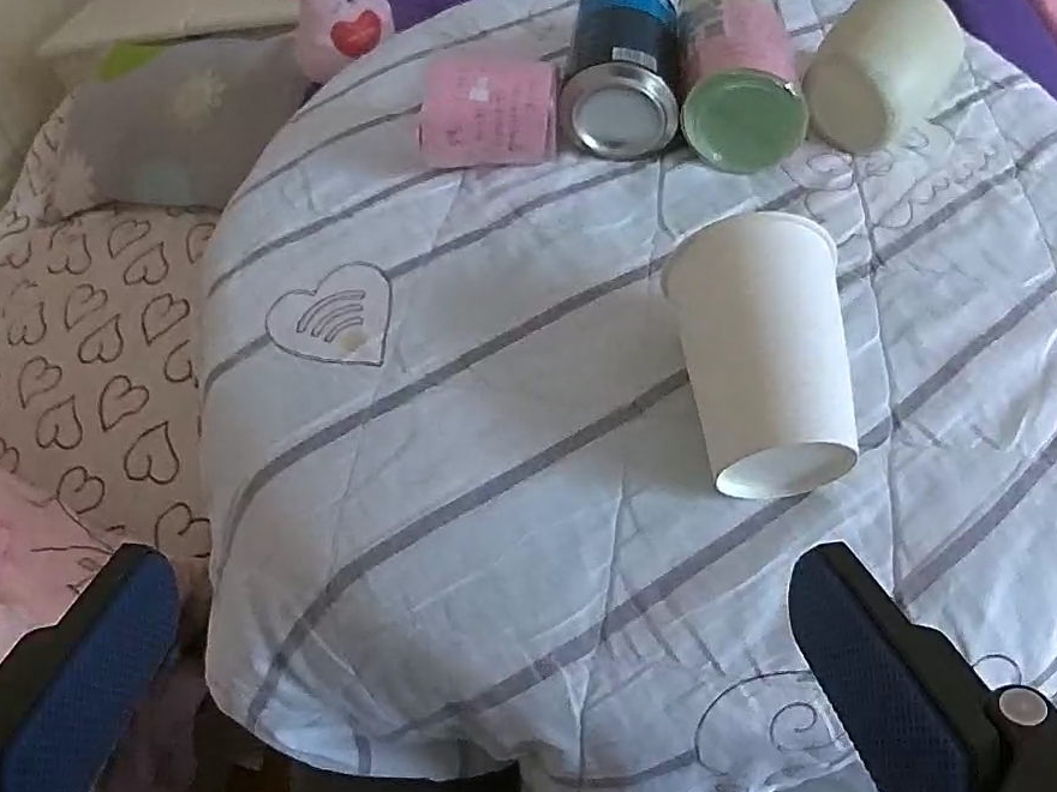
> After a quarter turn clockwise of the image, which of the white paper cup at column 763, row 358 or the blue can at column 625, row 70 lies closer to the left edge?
The white paper cup.
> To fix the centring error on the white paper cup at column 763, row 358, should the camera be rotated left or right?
Right.
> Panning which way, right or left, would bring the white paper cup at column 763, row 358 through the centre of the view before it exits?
Right.
